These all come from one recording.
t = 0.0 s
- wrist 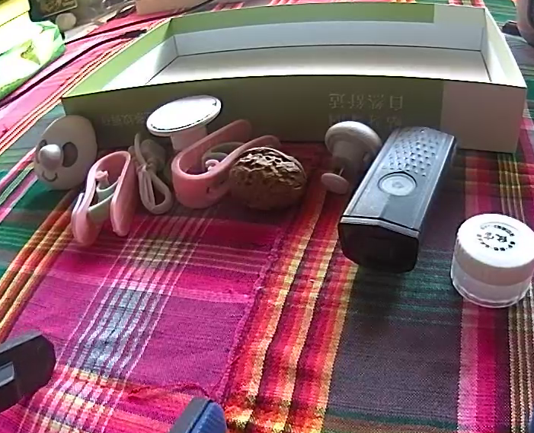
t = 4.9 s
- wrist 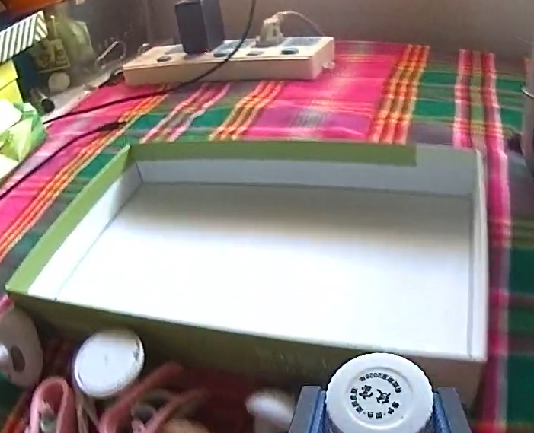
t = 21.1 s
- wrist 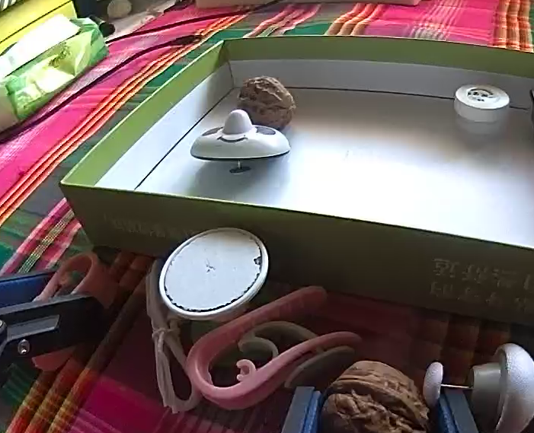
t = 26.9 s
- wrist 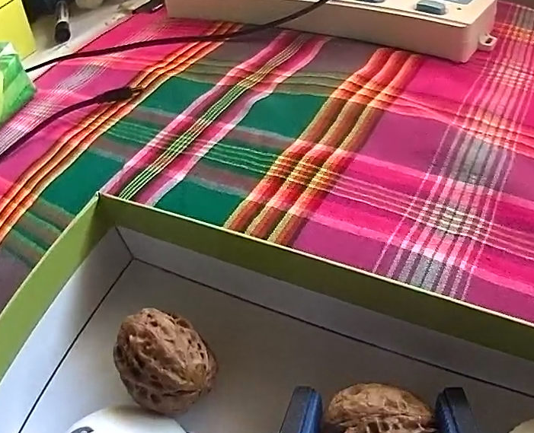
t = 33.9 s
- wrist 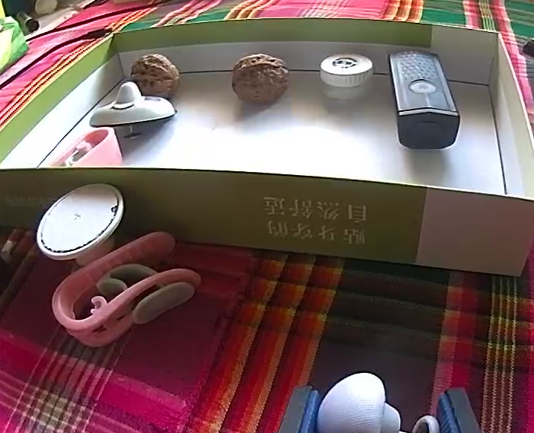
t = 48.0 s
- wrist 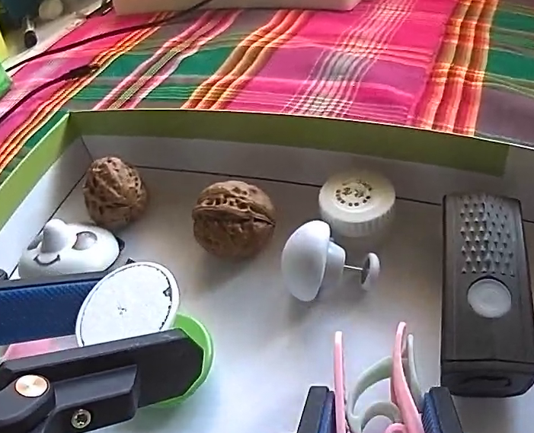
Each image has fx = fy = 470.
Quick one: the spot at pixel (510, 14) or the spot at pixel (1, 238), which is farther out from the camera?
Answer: the spot at pixel (510, 14)
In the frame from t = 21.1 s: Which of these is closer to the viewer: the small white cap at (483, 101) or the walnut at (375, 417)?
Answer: the walnut
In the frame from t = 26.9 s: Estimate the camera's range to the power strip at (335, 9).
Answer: about 28.3 cm
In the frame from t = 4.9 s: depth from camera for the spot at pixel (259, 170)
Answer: about 30.9 cm
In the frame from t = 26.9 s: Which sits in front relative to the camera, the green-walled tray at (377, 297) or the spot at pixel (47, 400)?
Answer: the green-walled tray at (377, 297)
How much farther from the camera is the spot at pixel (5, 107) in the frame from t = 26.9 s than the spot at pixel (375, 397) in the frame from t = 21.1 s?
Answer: 18.4 cm
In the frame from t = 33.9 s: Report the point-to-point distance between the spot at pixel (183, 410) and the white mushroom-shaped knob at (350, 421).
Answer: about 5.6 cm
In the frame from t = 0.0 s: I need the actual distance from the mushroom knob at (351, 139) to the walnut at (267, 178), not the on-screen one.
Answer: about 3.9 cm
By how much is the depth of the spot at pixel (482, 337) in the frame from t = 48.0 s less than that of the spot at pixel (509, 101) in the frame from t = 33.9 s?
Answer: 7.3 cm
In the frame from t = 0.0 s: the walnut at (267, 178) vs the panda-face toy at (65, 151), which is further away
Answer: the panda-face toy
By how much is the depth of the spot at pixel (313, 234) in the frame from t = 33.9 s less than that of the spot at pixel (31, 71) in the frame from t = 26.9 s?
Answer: 20.4 cm
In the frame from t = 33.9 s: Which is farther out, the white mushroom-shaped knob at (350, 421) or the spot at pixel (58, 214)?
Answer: the spot at pixel (58, 214)
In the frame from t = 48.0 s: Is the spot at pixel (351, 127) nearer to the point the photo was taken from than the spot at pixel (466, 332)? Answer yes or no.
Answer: no
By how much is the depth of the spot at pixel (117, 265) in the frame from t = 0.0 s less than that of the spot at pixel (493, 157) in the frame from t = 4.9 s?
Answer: 12.1 cm
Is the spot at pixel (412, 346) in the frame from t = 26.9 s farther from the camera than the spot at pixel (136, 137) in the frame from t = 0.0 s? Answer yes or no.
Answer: no
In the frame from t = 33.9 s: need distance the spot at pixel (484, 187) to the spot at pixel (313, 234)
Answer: about 7.8 cm
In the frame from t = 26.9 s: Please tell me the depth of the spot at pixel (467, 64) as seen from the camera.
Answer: about 25.3 cm
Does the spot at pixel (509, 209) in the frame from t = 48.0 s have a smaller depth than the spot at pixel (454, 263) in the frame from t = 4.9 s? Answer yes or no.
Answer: yes
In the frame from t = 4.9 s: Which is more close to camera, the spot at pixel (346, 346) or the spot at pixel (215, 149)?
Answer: the spot at pixel (346, 346)
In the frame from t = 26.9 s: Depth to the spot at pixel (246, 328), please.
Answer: about 14.9 cm
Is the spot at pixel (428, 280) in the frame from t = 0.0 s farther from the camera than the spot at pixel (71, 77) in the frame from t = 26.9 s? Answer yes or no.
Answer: no
